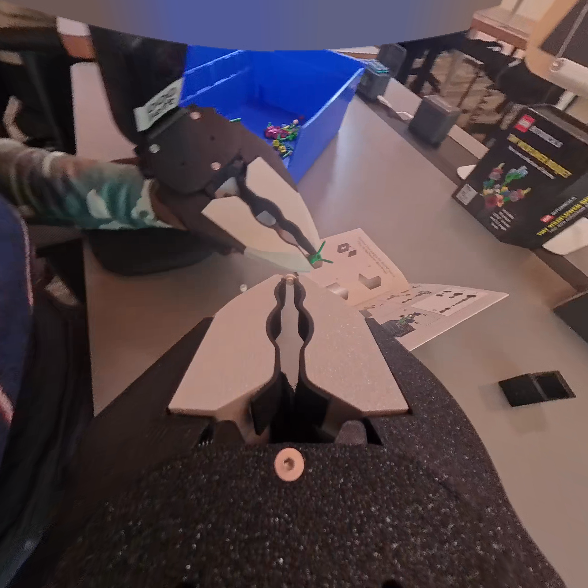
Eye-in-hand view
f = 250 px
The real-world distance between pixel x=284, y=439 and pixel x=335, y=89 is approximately 54 centimetres.
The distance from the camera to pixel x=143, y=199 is 22 centimetres.
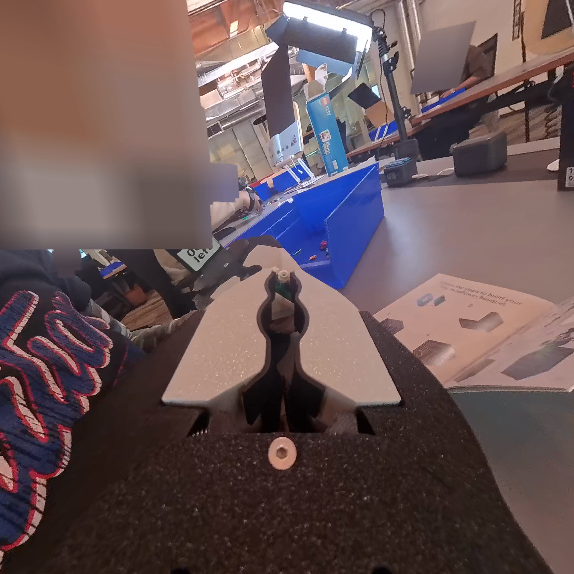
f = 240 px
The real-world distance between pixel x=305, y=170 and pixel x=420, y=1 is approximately 561 centimetres.
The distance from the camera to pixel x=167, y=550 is 4 centimetres.
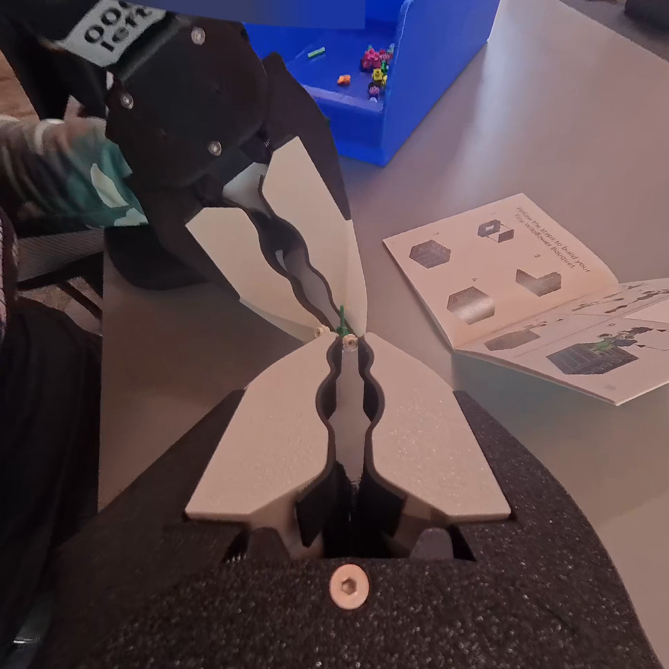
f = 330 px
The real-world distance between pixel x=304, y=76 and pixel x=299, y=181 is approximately 32 centimetres.
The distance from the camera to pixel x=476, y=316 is 20 centimetres.
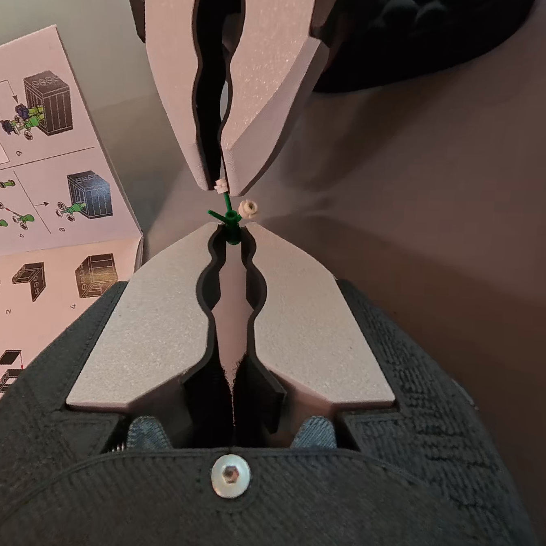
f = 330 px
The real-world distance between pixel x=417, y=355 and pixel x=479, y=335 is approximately 7 centimetres.
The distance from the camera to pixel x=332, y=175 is 16 centimetres.
